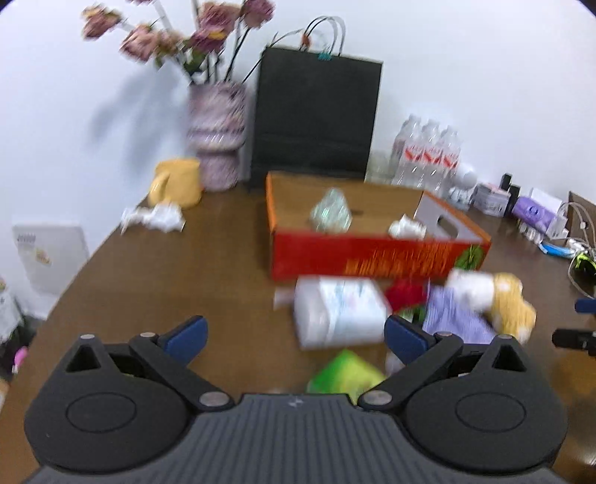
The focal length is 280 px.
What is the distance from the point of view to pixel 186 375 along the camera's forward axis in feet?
0.225

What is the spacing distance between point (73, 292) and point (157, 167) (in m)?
0.312

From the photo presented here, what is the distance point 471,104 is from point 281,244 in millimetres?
755

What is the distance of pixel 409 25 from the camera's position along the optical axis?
0.507m

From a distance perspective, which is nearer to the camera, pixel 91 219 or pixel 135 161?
pixel 135 161

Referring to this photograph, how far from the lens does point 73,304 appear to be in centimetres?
25.1

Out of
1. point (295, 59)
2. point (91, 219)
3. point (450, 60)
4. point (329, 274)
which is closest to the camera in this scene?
point (329, 274)

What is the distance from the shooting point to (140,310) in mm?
268

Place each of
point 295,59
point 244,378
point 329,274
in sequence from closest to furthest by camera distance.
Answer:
point 244,378, point 329,274, point 295,59

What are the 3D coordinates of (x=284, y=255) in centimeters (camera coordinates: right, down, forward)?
(-1.5, 0.6, 31.3)

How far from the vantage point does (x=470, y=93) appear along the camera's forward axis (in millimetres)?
604

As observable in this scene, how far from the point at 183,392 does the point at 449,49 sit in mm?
889

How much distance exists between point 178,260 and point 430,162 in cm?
65.1

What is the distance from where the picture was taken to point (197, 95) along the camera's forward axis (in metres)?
0.477

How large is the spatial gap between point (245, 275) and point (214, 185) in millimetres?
325

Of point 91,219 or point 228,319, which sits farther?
point 91,219

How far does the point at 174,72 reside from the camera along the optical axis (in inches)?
21.17

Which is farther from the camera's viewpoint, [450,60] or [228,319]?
[450,60]

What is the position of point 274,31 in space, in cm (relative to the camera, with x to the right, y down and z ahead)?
(-5.5, -52.3, 51.2)

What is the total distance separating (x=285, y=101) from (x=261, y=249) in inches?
12.69

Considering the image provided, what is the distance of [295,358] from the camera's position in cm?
24.4

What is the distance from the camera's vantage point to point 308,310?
9.52 inches

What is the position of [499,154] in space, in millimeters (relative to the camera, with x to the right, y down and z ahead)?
(672, -318, 705)
